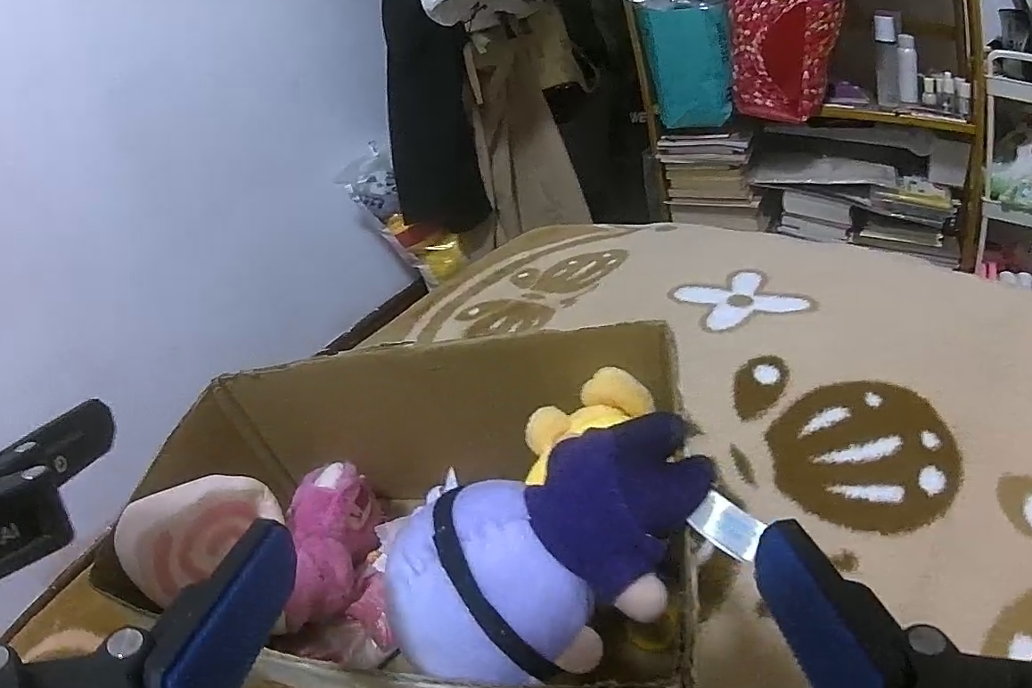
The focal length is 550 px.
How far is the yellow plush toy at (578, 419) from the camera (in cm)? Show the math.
Physical span ≈ 5.1 cm
Opposite edges: (532, 450), (639, 381)
Span in the image = √((639 - 532)² + (450 - 381)²) = 127 px
Distance = focal length · physical span / span in the image = 550 · 5.1 / 127 = 22.1 cm
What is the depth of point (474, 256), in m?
1.218
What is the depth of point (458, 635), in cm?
13.1
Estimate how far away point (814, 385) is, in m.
0.311
